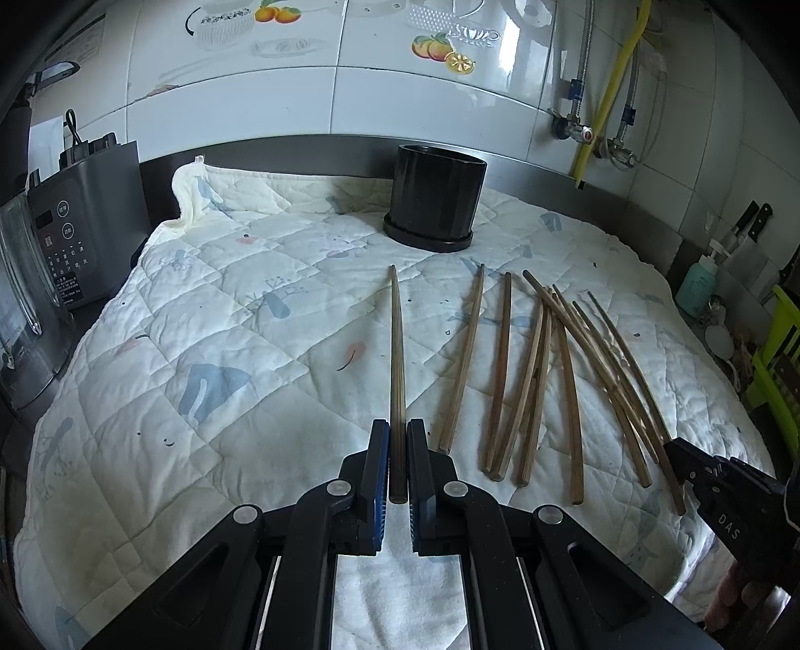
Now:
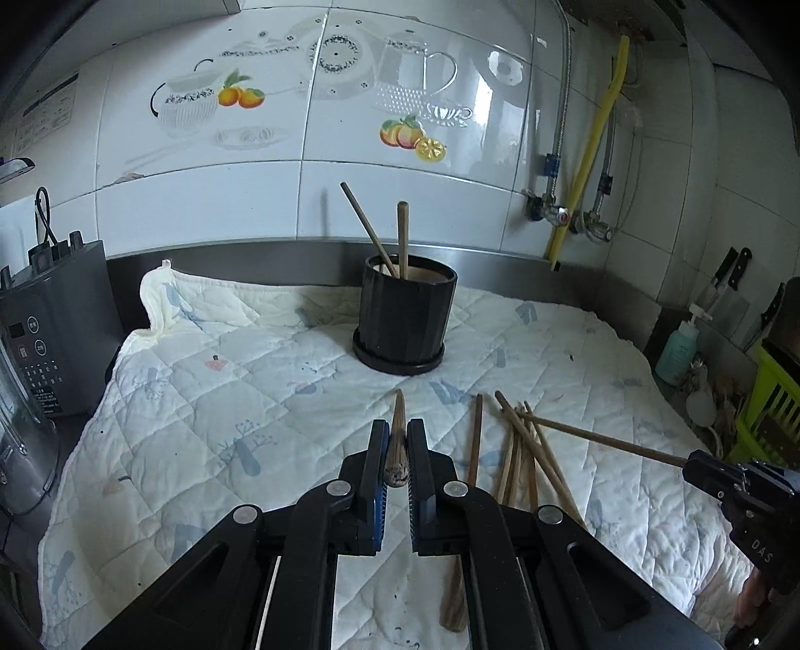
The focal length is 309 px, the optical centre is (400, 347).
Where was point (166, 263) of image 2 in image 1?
[199, 158]
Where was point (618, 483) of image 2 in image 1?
[645, 371]
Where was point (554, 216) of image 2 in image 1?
[578, 133]
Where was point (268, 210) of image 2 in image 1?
[303, 110]
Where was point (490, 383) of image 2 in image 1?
[518, 266]
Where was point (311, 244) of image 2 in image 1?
[345, 137]
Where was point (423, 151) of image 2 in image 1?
[453, 64]
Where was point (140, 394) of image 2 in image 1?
[167, 269]
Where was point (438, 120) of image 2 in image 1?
[467, 39]
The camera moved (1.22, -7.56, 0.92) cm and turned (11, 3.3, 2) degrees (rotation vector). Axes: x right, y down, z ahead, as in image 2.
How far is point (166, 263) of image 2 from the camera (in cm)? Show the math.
Same point in image 1: (199, 158)
Lens distortion: too large to triangulate
Estimated depth ≈ 31.2 cm
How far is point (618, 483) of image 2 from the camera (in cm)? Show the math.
Same point in image 1: (645, 371)
Lens distortion: too large to triangulate
Estimated depth ≈ 22.7 cm
